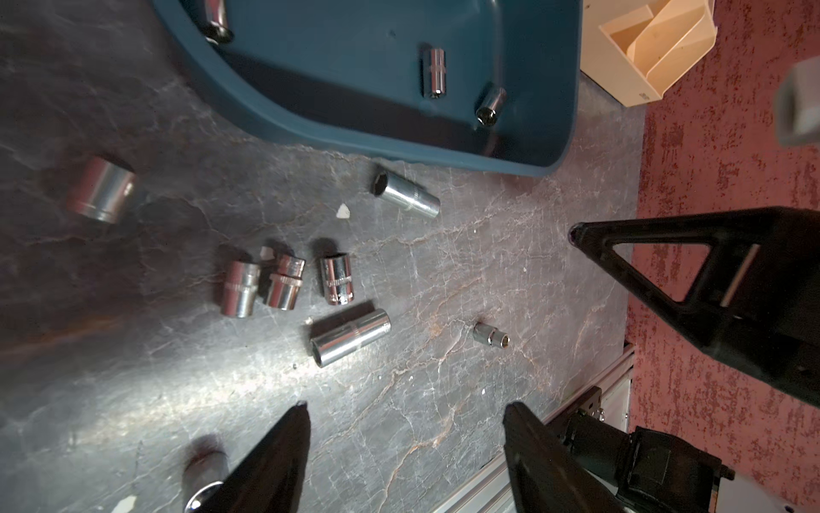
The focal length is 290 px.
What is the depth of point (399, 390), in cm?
21.5
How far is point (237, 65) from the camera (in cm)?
13.2
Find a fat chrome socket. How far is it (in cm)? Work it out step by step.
Location: (337, 276)
Endpoints: (334, 255), (340, 305)
Apparent span = sqrt((340 - 334)**2 + (305 - 255)**2) = 50 px
Actual span ~ 2.6 cm
Distance from the camera = focal length * actual span / apparent span = 290 * 2.6 / 50 = 15.1 cm
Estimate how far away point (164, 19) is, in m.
0.07
